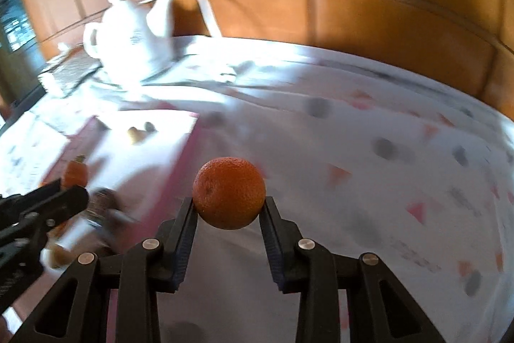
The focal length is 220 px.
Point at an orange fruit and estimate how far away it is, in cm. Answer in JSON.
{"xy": [229, 189], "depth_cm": 10.3}
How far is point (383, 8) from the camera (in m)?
0.243
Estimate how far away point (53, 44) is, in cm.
81.8
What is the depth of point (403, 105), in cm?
25.1
